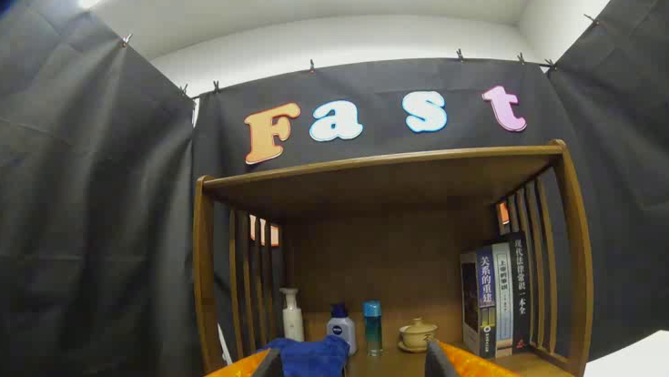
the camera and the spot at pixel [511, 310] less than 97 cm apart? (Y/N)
Y

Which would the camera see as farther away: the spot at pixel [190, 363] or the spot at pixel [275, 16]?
For the spot at pixel [190, 363] versus the spot at pixel [275, 16], the deeper object is the spot at pixel [275, 16].

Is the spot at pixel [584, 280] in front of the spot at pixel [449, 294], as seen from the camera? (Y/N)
Y

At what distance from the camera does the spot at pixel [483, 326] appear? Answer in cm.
Seen from the camera, the spot at pixel [483, 326] lies at a depth of 44.7 cm.

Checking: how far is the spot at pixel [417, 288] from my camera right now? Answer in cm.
From the lens, the spot at pixel [417, 288] is about 66.3 cm away.

